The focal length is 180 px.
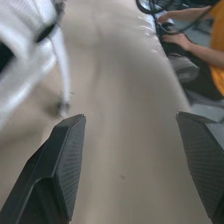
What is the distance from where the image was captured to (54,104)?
14.1 centimetres

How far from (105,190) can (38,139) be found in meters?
0.052

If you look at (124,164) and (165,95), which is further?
(165,95)

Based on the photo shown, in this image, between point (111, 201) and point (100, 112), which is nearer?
point (111, 201)

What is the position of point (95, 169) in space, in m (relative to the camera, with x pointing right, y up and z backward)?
(-0.010, -0.036, -0.116)

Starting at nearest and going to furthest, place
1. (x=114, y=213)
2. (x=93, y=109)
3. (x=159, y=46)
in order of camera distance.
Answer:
(x=114, y=213) → (x=93, y=109) → (x=159, y=46)

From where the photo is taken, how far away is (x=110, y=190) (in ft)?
0.360

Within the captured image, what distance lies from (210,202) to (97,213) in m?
0.058

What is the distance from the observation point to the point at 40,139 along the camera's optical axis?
0.116m

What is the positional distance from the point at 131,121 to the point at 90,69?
71 millimetres

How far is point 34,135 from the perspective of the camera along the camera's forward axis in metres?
0.116

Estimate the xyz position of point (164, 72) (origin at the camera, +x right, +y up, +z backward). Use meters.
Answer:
(0.070, 0.054, -0.244)

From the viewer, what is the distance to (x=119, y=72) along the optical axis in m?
0.203

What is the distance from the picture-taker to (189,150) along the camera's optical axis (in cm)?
8.7

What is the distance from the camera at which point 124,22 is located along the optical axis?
323 mm

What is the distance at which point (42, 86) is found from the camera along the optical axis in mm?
147

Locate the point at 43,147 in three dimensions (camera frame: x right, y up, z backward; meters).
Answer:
(-0.026, -0.013, -0.069)

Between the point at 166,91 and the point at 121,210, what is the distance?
14.7 centimetres

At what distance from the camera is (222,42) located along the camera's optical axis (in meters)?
0.858

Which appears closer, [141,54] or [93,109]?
[93,109]

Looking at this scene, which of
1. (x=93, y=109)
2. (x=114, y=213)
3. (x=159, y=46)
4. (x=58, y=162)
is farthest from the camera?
(x=159, y=46)

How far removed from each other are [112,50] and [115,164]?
0.157 meters
